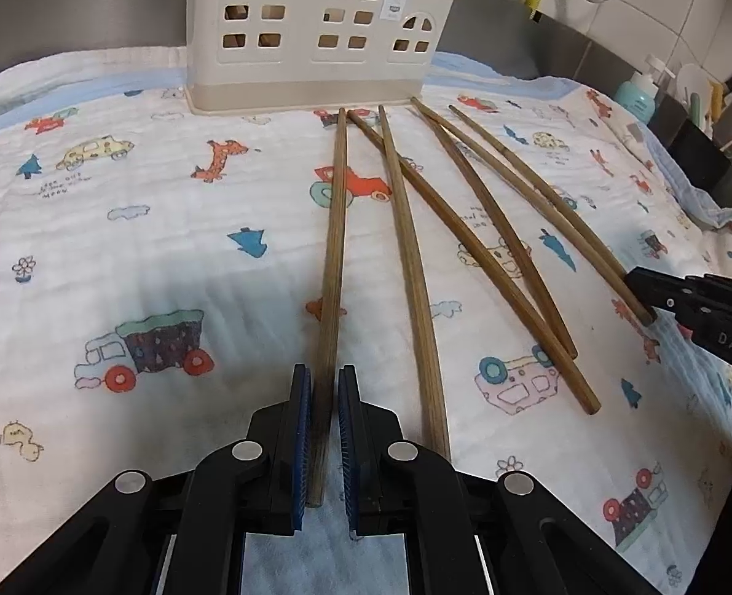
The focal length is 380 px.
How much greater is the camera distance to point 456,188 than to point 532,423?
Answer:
~0.080 m
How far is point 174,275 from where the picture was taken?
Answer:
~0.139 m
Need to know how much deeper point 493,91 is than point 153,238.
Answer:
~0.228 m
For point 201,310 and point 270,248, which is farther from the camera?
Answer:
Point 270,248
